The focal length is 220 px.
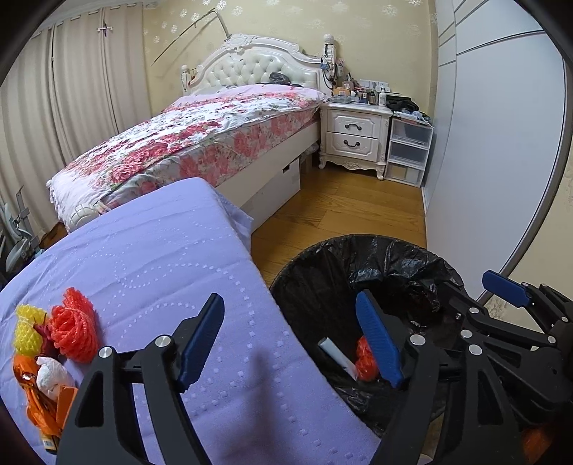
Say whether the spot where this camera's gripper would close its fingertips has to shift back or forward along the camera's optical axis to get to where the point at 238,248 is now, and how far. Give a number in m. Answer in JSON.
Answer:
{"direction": "forward", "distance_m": 0.077}

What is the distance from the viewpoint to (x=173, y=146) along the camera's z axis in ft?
1.901

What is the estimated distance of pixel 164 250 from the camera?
0.209 m

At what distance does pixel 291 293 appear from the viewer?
27.3 centimetres

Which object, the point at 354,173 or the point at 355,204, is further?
the point at 354,173

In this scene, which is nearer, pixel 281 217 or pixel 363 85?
pixel 281 217

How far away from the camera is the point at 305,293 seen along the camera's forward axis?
28.9 centimetres

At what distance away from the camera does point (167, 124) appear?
965 millimetres

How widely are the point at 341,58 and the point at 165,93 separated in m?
2.431

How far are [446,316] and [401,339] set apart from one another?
24.4cm

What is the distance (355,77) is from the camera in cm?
144.7

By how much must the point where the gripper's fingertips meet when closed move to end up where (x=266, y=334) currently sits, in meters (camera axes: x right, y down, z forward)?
(-0.016, 0.029, 0.010)

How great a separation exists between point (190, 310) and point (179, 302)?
15 millimetres

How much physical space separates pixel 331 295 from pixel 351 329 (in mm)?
66

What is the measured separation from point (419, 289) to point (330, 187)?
1.326 metres

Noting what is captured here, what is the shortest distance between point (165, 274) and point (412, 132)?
67.12 inches

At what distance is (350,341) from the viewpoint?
0.298 metres

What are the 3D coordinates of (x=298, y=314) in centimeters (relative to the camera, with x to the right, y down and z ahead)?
(1.1, 9.5, 27.4)

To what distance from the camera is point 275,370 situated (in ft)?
0.398

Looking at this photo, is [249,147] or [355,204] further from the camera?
[355,204]

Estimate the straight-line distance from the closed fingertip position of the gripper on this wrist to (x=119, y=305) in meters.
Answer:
0.168

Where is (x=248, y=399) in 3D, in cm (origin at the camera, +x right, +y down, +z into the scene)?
(-2.5, 9.7, 10.7)

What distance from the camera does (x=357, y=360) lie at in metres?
0.284

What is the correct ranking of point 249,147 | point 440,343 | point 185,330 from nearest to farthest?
point 185,330, point 440,343, point 249,147

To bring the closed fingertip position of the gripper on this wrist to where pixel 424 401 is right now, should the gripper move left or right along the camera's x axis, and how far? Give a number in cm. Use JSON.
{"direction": "right", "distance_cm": 3.9}

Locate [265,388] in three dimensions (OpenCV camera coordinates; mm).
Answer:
(-15, 91, 112)

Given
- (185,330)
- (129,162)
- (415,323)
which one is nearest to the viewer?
(185,330)
